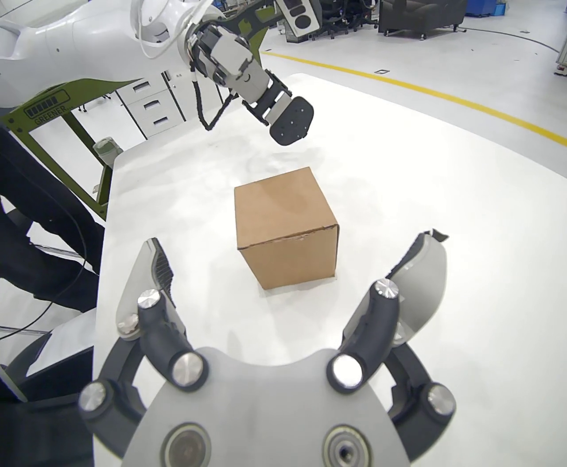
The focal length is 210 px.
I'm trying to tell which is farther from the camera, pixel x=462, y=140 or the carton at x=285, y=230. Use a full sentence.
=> Of the pair pixel x=462, y=140 and the carton at x=285, y=230, the one farther out is pixel x=462, y=140.
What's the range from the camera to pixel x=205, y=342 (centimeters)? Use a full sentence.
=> The distance between the lens and pixel x=205, y=342 is 20.8 centimeters.
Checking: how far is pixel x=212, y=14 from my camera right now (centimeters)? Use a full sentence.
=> From the viewpoint of this photo, pixel x=212, y=14 is 23.4 centimeters away.
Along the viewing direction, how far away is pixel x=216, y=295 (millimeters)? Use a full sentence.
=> Pixel x=216, y=295 appears at a camera distance of 236 millimeters.
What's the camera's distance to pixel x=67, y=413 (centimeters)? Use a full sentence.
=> Pixel x=67, y=413 is at a depth of 39.6 centimeters.
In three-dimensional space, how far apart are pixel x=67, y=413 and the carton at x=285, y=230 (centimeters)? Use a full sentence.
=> The carton at x=285, y=230 lies at a distance from pixel x=67, y=413 of about 63.5 centimeters.
